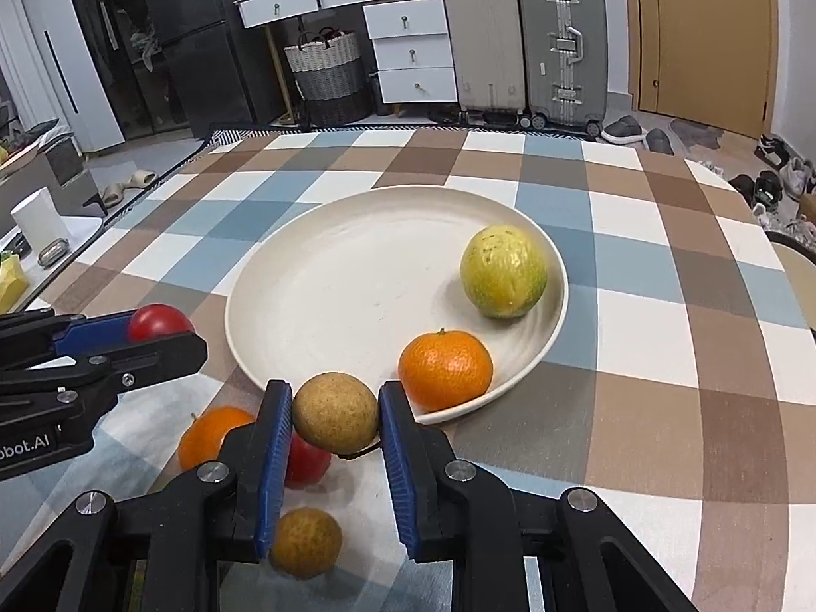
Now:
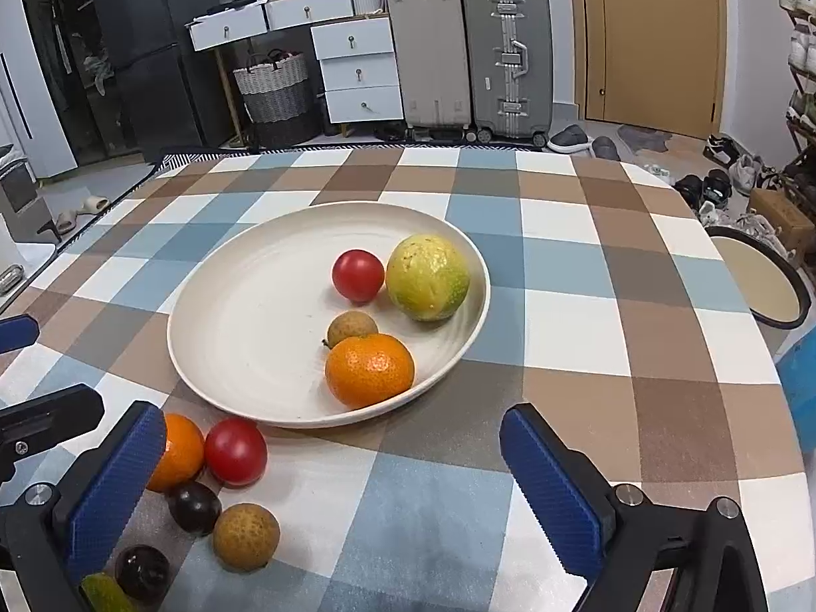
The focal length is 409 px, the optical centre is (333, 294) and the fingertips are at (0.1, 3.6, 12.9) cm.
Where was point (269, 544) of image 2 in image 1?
[331, 553]
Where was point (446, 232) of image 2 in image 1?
[521, 223]
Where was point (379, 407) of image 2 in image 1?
[457, 410]
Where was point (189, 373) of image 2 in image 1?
[247, 361]
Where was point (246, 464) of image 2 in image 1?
[309, 464]
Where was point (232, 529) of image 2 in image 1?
[294, 535]
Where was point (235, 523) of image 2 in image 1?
[297, 530]
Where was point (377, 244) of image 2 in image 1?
[448, 231]
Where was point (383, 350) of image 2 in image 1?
[465, 349]
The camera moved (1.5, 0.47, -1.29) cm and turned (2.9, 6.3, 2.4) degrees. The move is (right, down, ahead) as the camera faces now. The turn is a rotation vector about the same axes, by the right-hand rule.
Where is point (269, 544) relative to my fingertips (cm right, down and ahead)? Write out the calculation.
Match in image 1: (331, 553)
Lens distortion: noticeable, but triangulation still works here
With the camera's turn undone = (331, 553) rotated by (-2.9, -6.3, -2.4) degrees = (297, 585)
Disparity in y = 585 - 544 = 41 px
Pixels from centre = 585 - 294 = 291 px
Depth = (focal length × move down - pixels from centre × move ahead) / disparity = (409 × 0.47 - 291 × (-1.29)) / 41 = (192.23 - (-375.39)) / 41 = 567.62 / 41 = 13.8 cm
Right of the camera ≈ -2.5 cm
Down from the camera ≈ 9.9 cm
Offset = (right, down, depth) - fingertips = (-2.5, 9.9, 13.8) - (0.1, 3.6, 12.9) = (-2.6, 6.3, 0.9) cm
Between the fingers? no
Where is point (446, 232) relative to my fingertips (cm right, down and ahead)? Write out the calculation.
Match in image 1: (521, 223)
Lens distortion: too large to triangulate
Depth ≈ 26.4 cm
Right of the camera ≈ 7.5 cm
Down from the camera ≈ -4.2 cm
Offset = (right, down, depth) - fingertips = (7.5, -4.2, 26.4) - (0.1, 3.6, 12.9) = (7.4, -7.8, 13.5) cm
Between the fingers? no
